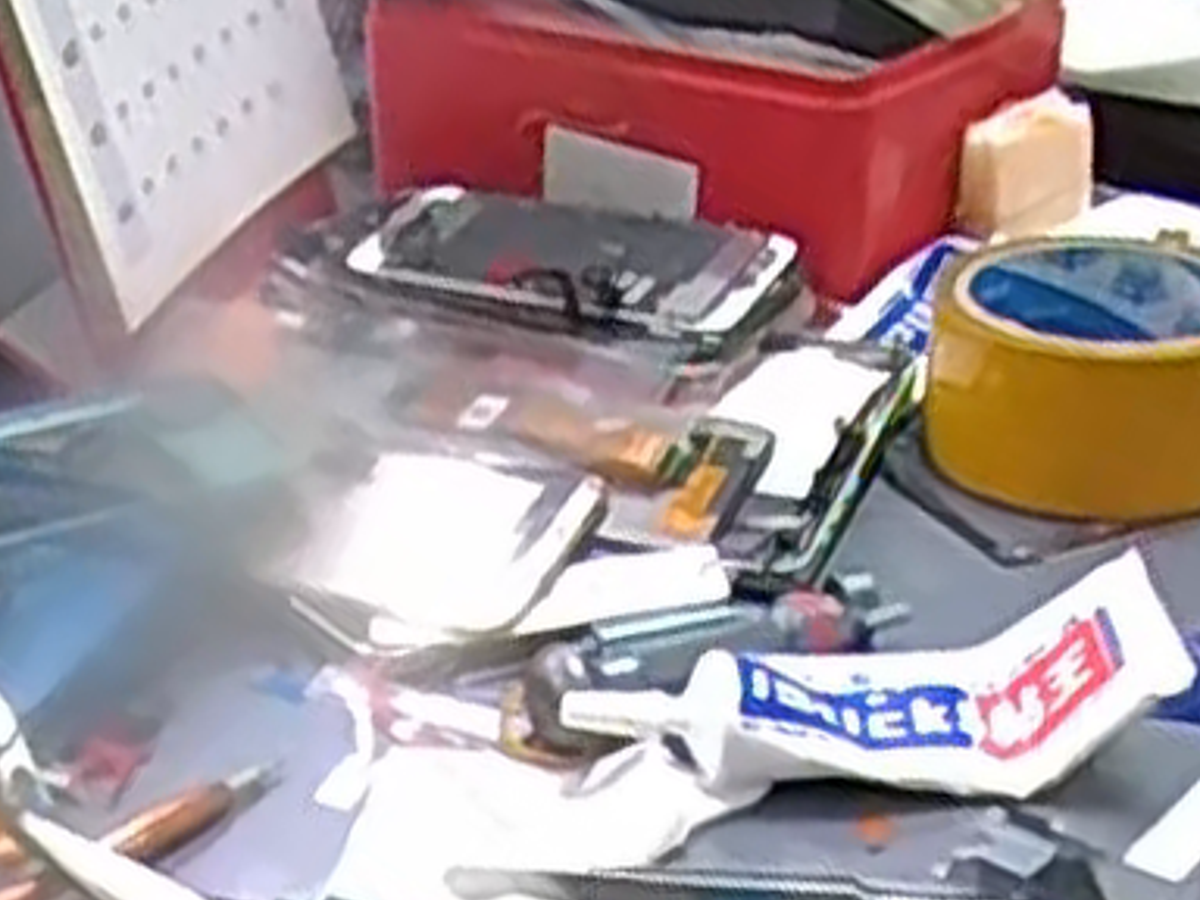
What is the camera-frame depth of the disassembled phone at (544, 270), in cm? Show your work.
Edge pixels: (363, 228), (784, 308)
True size parallel to the image plane ≈ 13.9 cm
Size in the image = √((784 − 363)² + (308 − 228)²) = 429 px
Focal length ≈ 2120 px
Distance = focal length × true size / size in the image = 2120 × 13.9 / 429 = 68.7 cm
